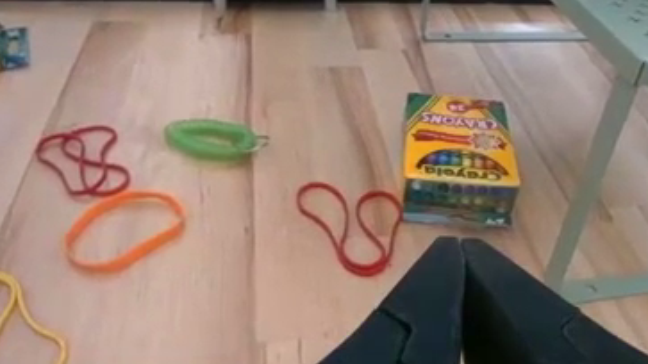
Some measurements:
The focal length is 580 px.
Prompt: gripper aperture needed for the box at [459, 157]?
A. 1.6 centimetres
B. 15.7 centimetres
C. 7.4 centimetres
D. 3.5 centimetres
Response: C

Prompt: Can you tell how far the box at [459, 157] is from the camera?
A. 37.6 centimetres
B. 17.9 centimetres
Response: A

